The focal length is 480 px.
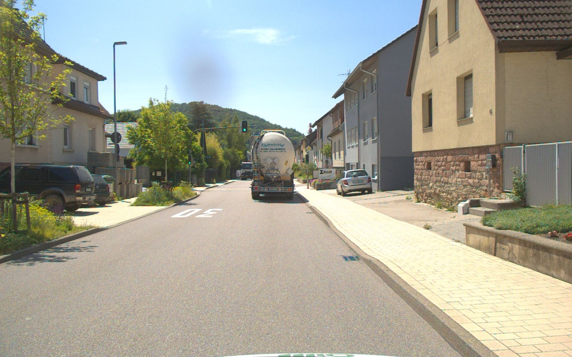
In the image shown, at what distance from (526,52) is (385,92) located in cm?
1505

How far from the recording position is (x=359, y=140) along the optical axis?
115 feet

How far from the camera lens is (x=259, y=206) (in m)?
23.5

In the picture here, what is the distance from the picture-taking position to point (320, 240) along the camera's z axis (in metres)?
11.5

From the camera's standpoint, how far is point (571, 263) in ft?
19.4

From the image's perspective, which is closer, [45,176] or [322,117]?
[45,176]

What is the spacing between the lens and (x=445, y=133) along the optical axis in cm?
1702

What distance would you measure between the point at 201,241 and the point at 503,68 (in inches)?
360

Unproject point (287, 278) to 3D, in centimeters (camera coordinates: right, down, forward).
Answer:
(-6, 147, 719)

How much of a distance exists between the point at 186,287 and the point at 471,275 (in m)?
3.92

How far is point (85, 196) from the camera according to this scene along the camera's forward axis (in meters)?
18.2

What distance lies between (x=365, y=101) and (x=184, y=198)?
13778 millimetres

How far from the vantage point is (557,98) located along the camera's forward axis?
1313cm

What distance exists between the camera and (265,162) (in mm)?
26667

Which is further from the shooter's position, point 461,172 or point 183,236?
point 461,172

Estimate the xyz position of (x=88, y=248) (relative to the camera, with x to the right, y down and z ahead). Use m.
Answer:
(-4.35, 1.50, 10.32)

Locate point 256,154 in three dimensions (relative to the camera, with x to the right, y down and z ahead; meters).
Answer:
(-1.85, -1.10, 26.41)

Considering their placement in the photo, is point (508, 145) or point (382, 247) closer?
point (382, 247)

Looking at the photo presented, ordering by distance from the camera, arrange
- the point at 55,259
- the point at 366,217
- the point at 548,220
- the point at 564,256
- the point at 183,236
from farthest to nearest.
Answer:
the point at 366,217
the point at 183,236
the point at 55,259
the point at 548,220
the point at 564,256

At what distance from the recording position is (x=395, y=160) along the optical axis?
92.3ft

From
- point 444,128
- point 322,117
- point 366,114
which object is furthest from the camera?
point 322,117

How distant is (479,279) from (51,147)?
2465 cm

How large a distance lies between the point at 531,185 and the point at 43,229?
37.9 feet
